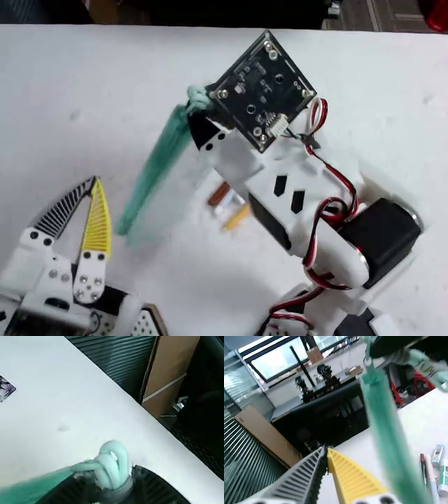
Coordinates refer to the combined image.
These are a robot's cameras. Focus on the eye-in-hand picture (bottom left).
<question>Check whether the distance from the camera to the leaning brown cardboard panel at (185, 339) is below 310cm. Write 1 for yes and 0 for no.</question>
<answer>1</answer>
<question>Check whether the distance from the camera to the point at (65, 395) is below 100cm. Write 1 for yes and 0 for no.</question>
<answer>1</answer>
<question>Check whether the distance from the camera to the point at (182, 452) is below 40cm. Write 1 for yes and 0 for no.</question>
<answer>0</answer>
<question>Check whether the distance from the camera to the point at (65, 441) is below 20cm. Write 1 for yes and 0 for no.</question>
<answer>0</answer>
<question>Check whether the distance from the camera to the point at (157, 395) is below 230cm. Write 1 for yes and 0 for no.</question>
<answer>1</answer>
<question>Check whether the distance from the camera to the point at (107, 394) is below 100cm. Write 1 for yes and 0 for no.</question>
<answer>1</answer>
